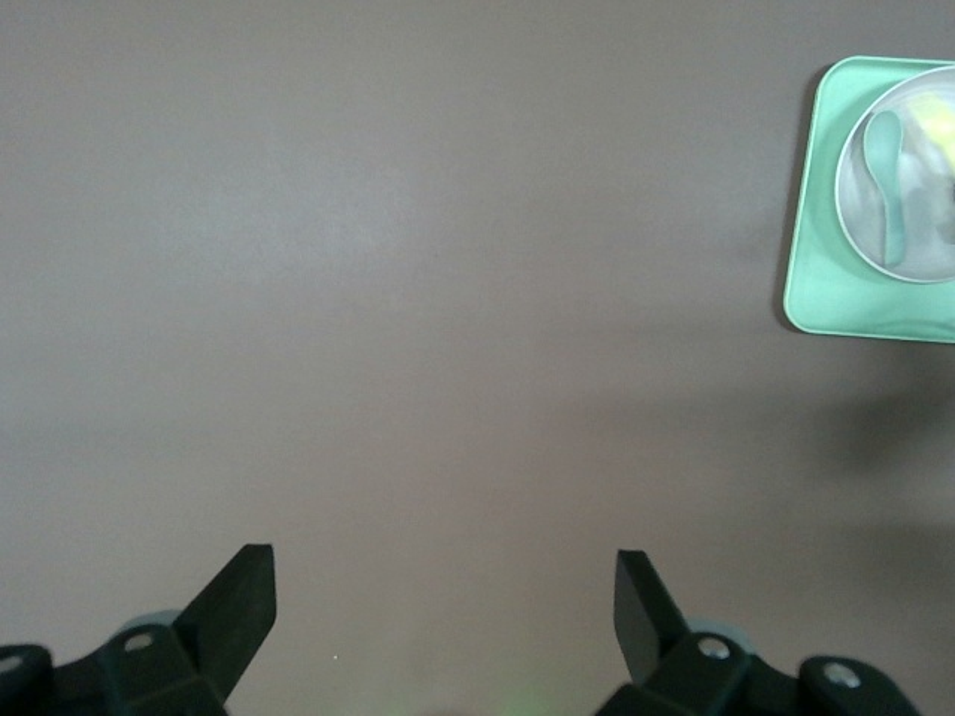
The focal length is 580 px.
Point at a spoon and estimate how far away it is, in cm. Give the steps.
Position in the image: (884, 130)
Opposite edges: (882, 111), (886, 266)
Apparent span = √((886 - 882)² + (266 - 111)²) = 155 px
Actual span ≈ 15.2 cm
Distance = focal length × actual span / apparent span = 580 × 15.2 / 155 = 56.9 cm
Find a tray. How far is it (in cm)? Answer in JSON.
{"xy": [837, 297], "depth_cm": 59.4}
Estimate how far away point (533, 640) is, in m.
0.67
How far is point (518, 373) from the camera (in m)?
0.62
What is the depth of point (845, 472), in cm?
62.6
